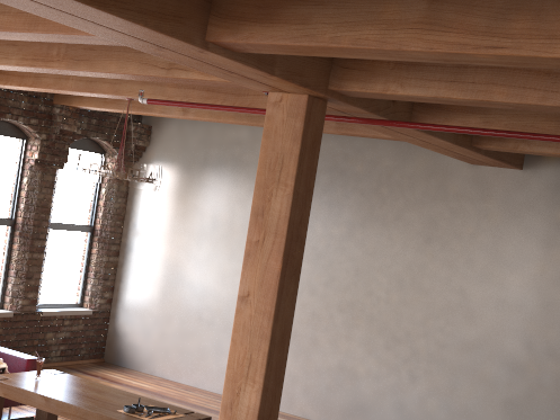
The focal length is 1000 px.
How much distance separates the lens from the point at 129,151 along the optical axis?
12544mm

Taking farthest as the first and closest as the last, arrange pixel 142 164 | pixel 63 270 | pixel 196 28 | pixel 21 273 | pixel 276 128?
1. pixel 63 270
2. pixel 21 273
3. pixel 142 164
4. pixel 276 128
5. pixel 196 28

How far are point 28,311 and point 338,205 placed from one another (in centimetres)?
380

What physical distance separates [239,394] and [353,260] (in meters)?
4.95

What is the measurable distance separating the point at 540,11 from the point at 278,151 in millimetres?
2492

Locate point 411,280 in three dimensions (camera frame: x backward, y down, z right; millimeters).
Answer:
(-10993, 767, 1409)

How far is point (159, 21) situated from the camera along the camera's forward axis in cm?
474

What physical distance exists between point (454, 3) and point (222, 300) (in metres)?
7.96

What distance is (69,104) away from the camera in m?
11.2

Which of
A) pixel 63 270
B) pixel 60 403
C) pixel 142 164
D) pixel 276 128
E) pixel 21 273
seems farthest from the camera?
pixel 63 270

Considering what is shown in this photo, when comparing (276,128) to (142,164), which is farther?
(142,164)

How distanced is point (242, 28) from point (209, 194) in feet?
24.0

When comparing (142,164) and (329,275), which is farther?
(329,275)

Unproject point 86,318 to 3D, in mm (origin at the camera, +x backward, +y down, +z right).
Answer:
(-12408, 1366, -2440)

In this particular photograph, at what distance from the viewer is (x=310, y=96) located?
6.48 meters

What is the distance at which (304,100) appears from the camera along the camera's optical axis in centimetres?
646

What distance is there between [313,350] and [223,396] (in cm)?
495

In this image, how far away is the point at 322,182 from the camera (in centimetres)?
1156

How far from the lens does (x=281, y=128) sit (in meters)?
6.53

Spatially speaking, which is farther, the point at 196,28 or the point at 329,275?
the point at 329,275

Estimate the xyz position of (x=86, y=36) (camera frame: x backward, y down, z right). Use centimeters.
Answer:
(-552, -97, -108)

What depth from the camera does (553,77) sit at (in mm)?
5761

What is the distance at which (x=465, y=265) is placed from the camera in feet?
35.2
